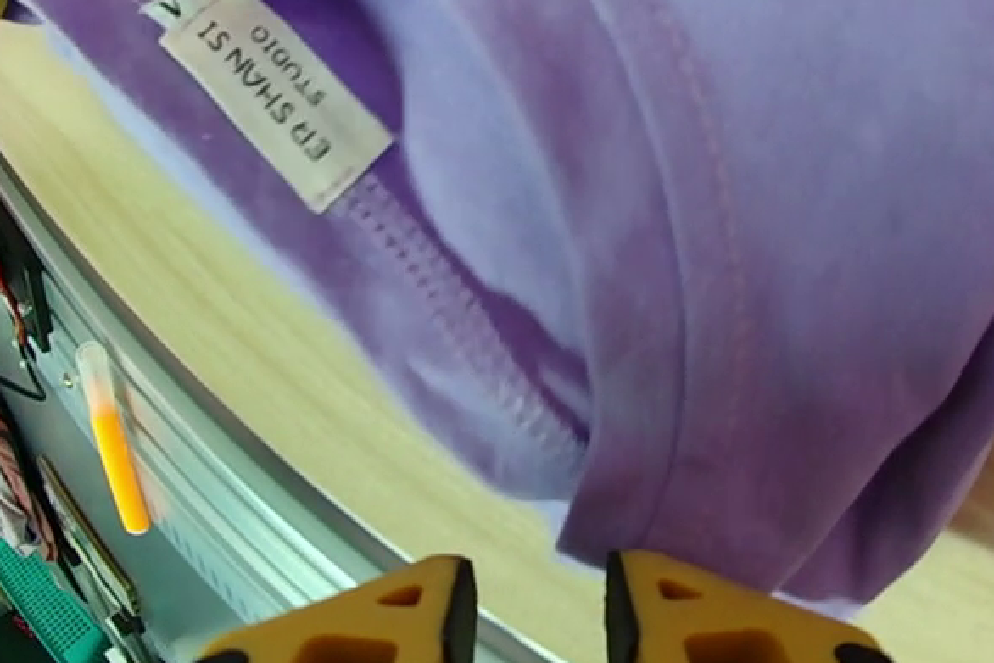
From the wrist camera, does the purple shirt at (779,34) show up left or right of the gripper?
right
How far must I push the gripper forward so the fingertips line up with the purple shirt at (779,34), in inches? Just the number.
0.5
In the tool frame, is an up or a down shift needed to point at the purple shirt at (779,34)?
up
